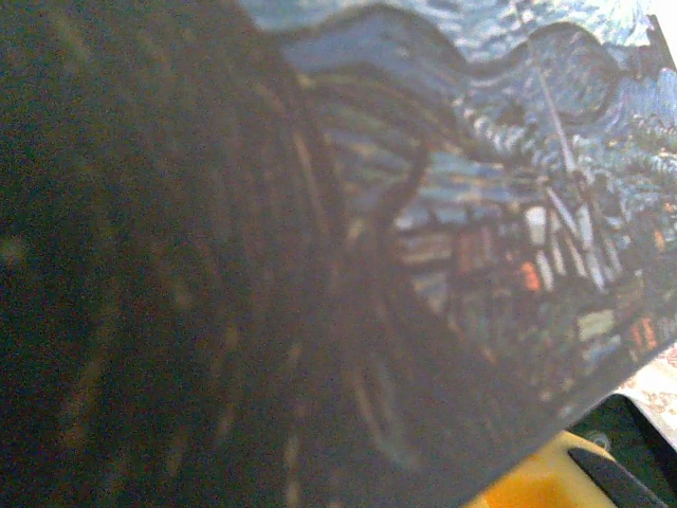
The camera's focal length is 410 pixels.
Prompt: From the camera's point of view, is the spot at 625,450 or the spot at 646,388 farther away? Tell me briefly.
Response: The spot at 646,388 is further.

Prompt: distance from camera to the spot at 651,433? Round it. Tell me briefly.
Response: I'd estimate 14 centimetres.

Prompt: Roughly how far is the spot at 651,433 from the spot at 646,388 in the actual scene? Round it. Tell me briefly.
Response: Close to 61 centimetres.

